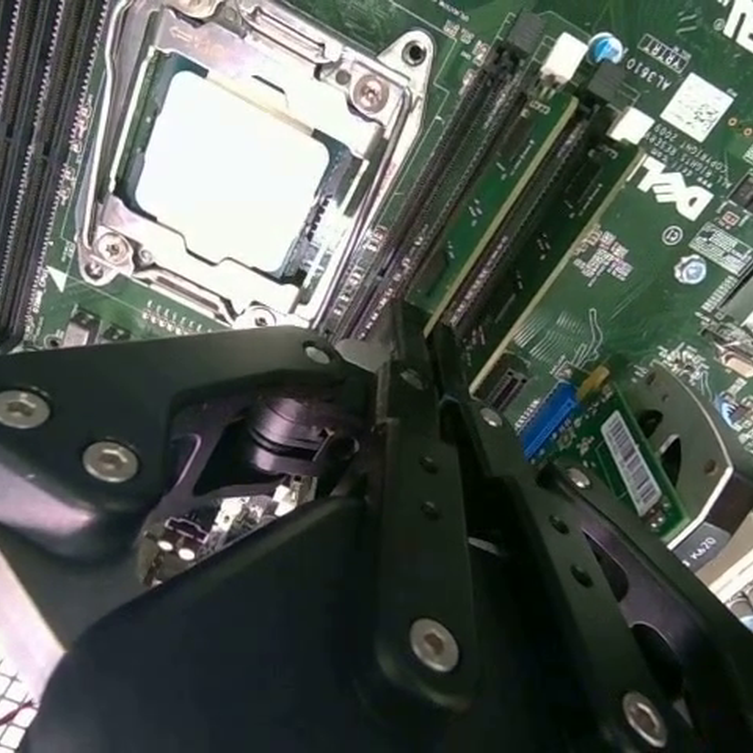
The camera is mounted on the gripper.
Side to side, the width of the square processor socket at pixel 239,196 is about 4.4 cm.
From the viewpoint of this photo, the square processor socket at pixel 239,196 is 16.3 cm away.
